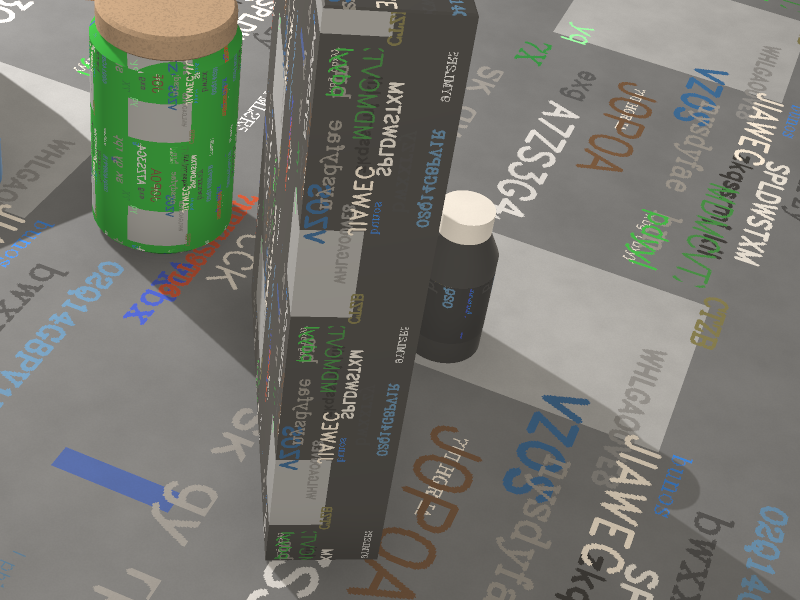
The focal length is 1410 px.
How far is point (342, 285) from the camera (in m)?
0.56
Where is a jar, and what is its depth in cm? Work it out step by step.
Position in the image: (164, 120)
Opposite edges: (91, 127), (236, 127)
Apparent span = 236 - 91 = 145 px
True span ≈ 8.0 cm
Depth = focal length * true span / apparent span = 1410 * 8.0 / 145 = 77.8 cm
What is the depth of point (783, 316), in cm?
85.5
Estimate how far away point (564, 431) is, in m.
0.76
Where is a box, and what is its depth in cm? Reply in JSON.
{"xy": [347, 253], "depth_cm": 54.6}
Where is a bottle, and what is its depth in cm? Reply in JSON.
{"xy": [459, 279], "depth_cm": 74.5}
